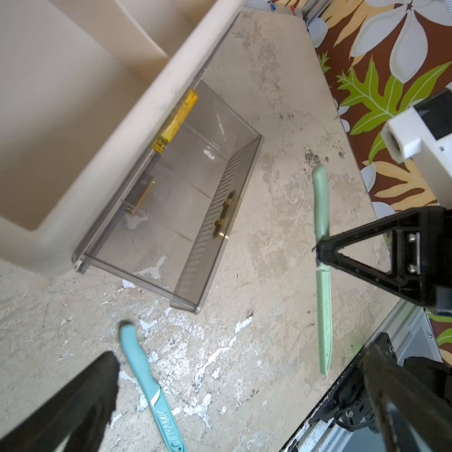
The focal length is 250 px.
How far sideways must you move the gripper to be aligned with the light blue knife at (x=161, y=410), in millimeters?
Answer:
left by 100 mm
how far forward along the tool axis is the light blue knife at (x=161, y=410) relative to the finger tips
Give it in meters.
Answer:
0.112 m
